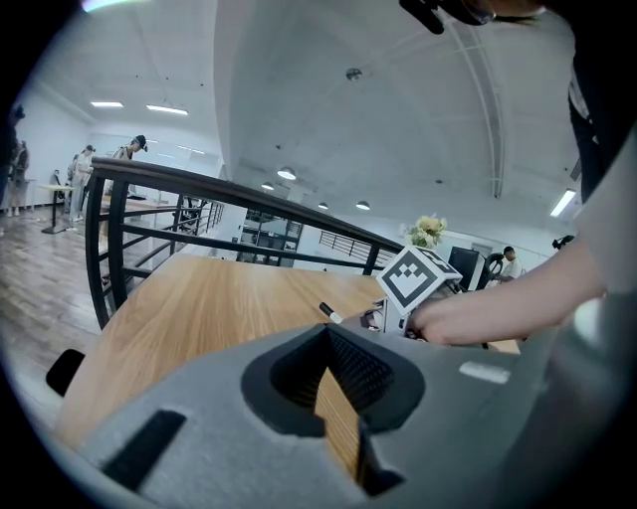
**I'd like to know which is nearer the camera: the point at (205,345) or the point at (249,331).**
The point at (205,345)

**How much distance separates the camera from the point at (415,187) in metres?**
4.27 metres

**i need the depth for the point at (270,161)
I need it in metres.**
4.55 metres

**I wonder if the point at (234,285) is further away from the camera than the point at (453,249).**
No

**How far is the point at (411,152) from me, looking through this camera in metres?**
3.01 metres

